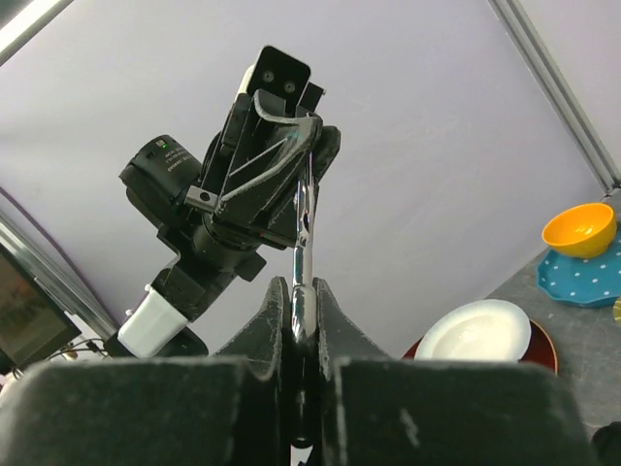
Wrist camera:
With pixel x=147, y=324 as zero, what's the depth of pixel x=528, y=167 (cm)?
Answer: 44.4 cm
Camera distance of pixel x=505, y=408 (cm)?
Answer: 3.2 cm
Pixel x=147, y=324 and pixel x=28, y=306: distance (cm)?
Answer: 41.1 cm
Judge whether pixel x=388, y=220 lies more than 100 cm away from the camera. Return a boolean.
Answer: False
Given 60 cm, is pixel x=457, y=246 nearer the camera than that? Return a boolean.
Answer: False
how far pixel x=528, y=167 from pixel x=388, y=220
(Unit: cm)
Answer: 32.3 cm
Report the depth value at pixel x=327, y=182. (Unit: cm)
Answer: 77.2 cm
